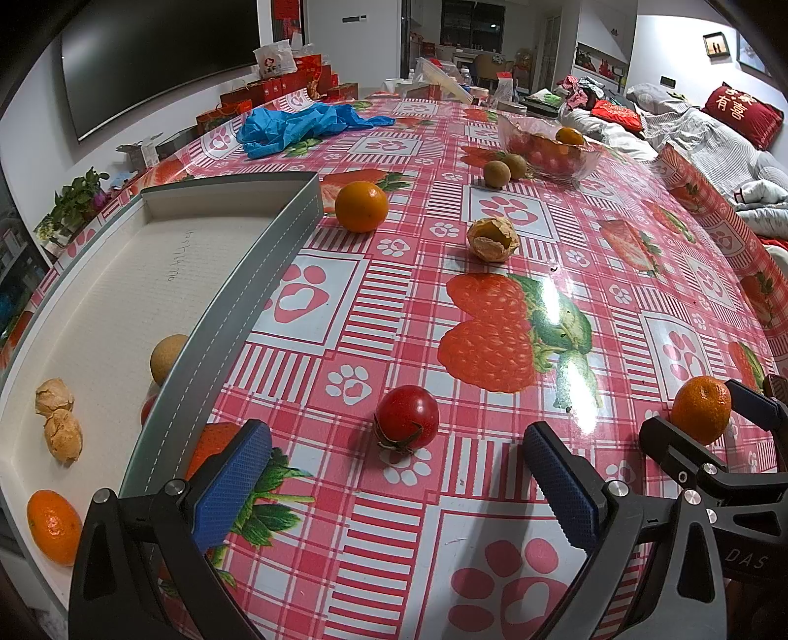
If the photo were rotated 180 degrees, would the small red tomato @ [406, 416] be to the right or left of the smooth tan round fruit @ [165, 352]?
Answer:
left
If the cracked tan shell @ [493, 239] and the small red tomato @ [406, 416] swapped places, would the cracked tan shell look smaller to the camera afterward?
Answer:
no
To touch the cracked tan shell, would the camera have to travel farther than the small red tomato @ [406, 416] is from it?
Answer:
yes
From the viewpoint of someone looking back toward the camera, is the small red tomato @ [406, 416] left of the smooth tan round fruit @ [165, 352]?
Answer:
yes
Does the tray @ [192, 258] come after or before the image centre in a left-to-right scan?
Answer:
before
